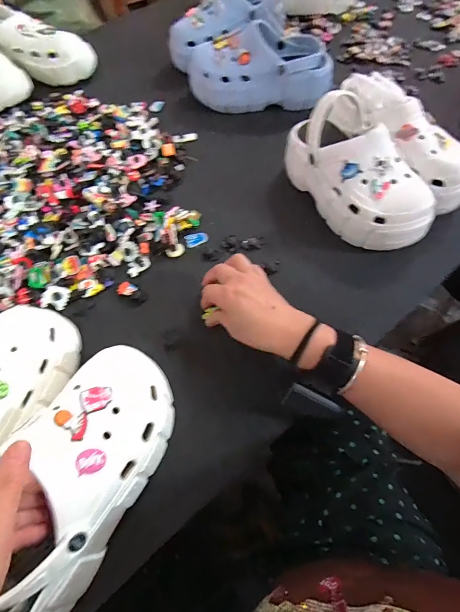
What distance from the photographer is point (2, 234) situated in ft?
1.70

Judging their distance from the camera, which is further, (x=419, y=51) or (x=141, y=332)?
(x=419, y=51)

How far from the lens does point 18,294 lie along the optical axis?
1.537 ft

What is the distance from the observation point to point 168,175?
22.47 inches

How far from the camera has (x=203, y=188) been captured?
29.44 inches

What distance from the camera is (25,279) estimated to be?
47.4 cm

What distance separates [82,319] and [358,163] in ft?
1.39

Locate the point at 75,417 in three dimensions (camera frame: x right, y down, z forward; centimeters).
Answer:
(-13.7, 10.0, 30.1)

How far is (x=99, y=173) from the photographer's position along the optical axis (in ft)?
1.90

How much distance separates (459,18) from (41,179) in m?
0.95

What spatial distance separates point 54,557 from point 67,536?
0.049 ft

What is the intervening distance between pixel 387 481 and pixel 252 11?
872mm

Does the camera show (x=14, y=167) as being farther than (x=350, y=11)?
No

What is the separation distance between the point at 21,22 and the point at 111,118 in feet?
0.95

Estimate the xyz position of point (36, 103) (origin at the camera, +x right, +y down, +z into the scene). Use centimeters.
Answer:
(-38.4, -40.3, 67.1)

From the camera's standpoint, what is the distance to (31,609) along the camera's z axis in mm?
260

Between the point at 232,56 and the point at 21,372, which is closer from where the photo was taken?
the point at 21,372

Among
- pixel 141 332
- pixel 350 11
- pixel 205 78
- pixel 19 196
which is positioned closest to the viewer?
pixel 141 332

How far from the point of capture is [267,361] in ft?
1.32

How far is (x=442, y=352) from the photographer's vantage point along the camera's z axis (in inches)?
38.56

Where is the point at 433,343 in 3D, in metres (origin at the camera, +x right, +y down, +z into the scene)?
(0.604, 0.111, 1.003)

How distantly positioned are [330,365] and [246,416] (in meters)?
0.12

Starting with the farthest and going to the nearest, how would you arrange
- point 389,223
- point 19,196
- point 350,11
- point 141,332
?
point 350,11, point 19,196, point 141,332, point 389,223
